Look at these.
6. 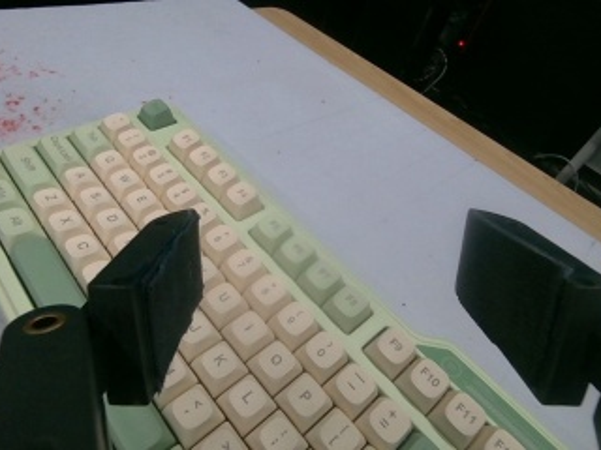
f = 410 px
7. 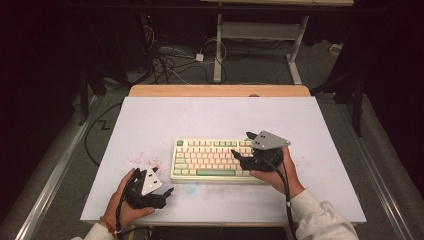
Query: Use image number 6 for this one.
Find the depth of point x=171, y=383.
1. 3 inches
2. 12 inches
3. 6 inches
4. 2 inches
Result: 3. 6 inches
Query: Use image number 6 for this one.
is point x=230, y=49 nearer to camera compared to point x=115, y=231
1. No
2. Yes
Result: 1. No
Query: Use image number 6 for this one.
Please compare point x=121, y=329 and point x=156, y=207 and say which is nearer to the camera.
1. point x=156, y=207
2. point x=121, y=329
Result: 2. point x=121, y=329
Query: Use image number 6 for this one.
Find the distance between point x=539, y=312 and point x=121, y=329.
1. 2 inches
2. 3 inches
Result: 2. 3 inches
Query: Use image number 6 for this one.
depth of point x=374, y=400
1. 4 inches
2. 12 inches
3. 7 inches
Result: 3. 7 inches
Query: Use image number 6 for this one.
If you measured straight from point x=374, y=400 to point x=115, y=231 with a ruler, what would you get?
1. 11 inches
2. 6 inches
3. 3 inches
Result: 2. 6 inches
